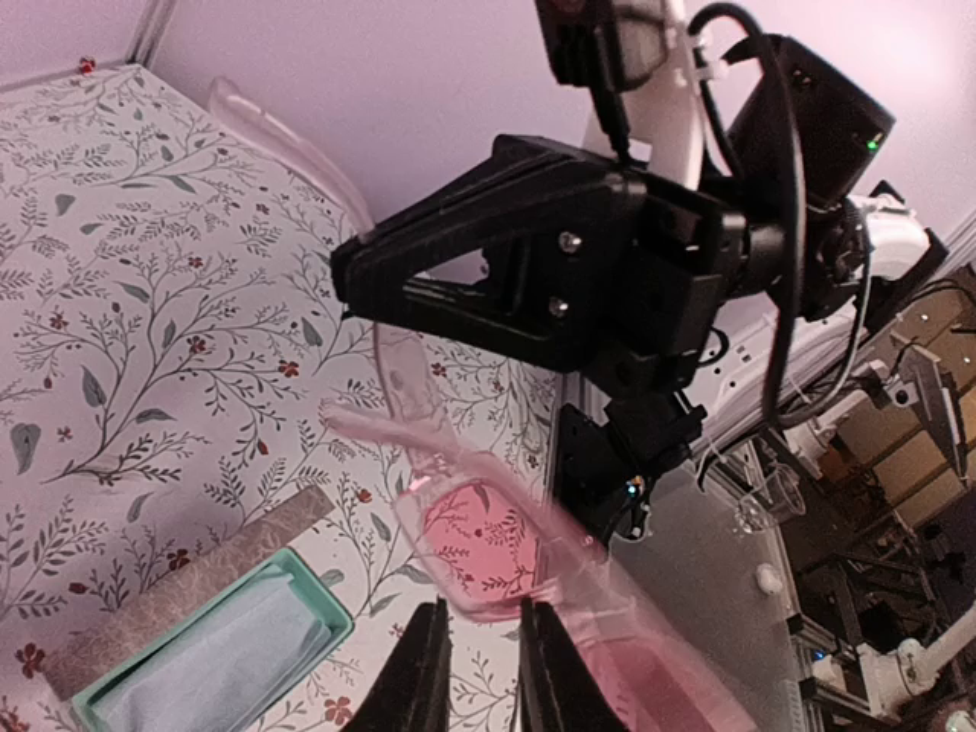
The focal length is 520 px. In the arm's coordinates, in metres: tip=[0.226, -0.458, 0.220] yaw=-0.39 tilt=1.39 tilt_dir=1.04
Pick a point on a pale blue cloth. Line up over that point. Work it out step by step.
Pale blue cloth: at (224, 670)
Spot straight below the gripper: (237, 721)
Offset right in the image ≈ -0.012 m
Offset up in the image ≈ 0.025 m
Image right, in the arm's axes = (cos(yaw), sin(yaw)) = (cos(-0.39), sin(-0.39)) = (0.925, -0.380)
Image up, in the arm's axes = (-sin(yaw), cos(yaw)) = (0.380, 0.925)
Move = offset right · image right + offset up · image up = -0.012 · (0.925, -0.380) + 0.025 · (0.380, 0.925) = (-0.002, 0.028) m
Goal = tip + move = (0.226, -0.458) + (-0.002, 0.028) = (0.224, -0.430) m
Distance to move = √((-0.002)² + 0.028²) = 0.028 m
Lined up before the move (within 0.02 m)? 0.028 ≥ 0.02, so no
